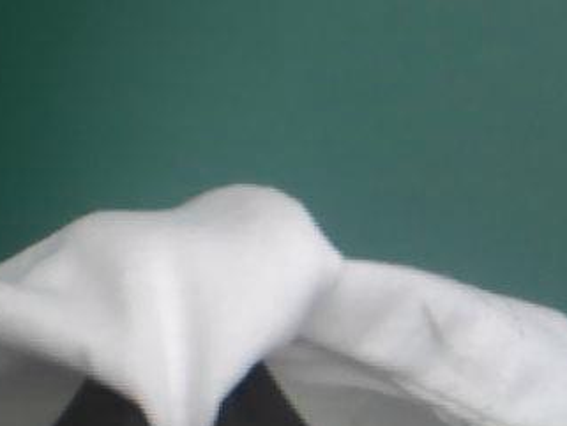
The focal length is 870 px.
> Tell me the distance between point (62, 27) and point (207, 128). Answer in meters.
0.101 metres
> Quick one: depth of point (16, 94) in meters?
0.454 metres
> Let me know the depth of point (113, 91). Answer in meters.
0.457 metres
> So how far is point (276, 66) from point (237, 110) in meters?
0.032 metres
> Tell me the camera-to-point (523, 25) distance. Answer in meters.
0.472 metres
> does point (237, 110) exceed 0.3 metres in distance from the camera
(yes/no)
Yes
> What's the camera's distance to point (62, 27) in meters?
0.466 metres
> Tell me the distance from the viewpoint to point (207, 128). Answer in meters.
0.452 metres
